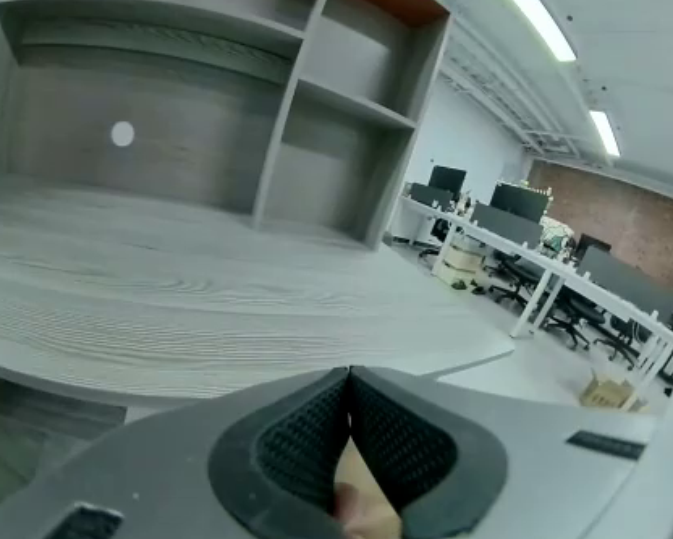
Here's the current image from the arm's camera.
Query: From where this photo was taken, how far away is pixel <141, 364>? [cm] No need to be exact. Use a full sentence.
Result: The image puts pixel <141, 364> at a depth of 13 centimetres.
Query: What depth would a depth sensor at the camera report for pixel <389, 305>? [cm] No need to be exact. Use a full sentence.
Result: Pixel <389, 305> appears at a camera distance of 31 centimetres.
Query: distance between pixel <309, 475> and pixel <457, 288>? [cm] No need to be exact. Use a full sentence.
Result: Going straight from pixel <309, 475> to pixel <457, 288> covers 300 centimetres.
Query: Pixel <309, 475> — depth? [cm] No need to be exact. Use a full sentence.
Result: Relative to the camera, pixel <309, 475> sits at a depth of 8 centimetres.
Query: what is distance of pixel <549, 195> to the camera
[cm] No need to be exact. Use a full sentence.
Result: From where the picture was taken, pixel <549, 195> is about 172 centimetres away.
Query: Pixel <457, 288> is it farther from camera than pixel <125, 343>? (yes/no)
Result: Yes.
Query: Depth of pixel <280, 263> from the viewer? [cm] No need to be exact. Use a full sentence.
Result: Seen from the camera, pixel <280, 263> lies at a depth of 33 centimetres.
